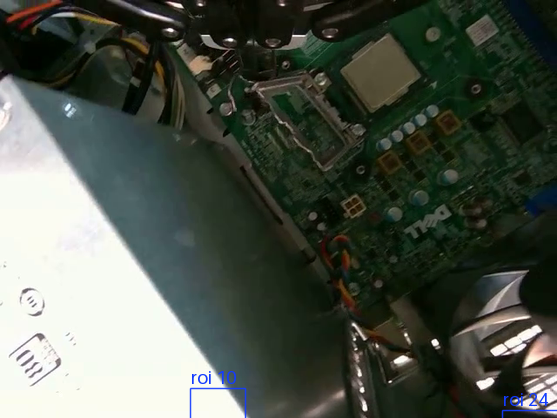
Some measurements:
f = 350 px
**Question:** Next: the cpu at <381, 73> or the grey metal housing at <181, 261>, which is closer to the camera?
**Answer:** grey metal housing

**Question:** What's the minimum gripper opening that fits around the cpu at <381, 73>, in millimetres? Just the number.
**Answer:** 34

